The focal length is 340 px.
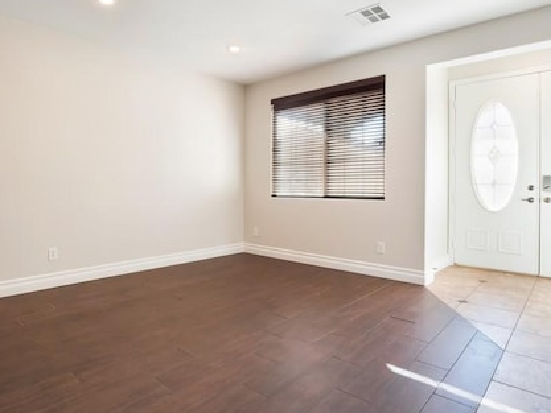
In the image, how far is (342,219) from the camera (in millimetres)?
4523

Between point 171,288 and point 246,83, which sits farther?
point 246,83

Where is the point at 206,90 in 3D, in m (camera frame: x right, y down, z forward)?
(-1.04, -1.78, 4.97)

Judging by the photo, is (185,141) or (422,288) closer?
(422,288)

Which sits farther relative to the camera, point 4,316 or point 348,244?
point 348,244

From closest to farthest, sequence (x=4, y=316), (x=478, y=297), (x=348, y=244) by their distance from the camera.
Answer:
(x=4, y=316), (x=478, y=297), (x=348, y=244)

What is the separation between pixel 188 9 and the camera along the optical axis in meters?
3.00

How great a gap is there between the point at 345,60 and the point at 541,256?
339 cm

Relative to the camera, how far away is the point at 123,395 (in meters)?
1.88

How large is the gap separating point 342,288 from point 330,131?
2.14 m

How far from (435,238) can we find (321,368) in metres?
2.81

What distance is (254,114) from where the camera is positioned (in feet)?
17.9

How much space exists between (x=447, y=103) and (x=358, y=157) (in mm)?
1520

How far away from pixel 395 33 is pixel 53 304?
436 centimetres

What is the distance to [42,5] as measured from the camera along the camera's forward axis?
115 inches

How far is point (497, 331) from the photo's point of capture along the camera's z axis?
9.05ft

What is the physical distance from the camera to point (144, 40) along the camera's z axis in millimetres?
3683

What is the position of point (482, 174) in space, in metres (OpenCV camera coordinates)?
(2.75, -0.45, 4.56)

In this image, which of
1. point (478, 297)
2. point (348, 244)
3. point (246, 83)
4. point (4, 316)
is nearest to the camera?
point (4, 316)

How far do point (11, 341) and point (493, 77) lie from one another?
571 cm

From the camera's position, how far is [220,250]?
537 cm

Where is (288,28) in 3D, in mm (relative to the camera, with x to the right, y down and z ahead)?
(136, -1869, 3391)

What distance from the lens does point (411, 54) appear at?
376 centimetres
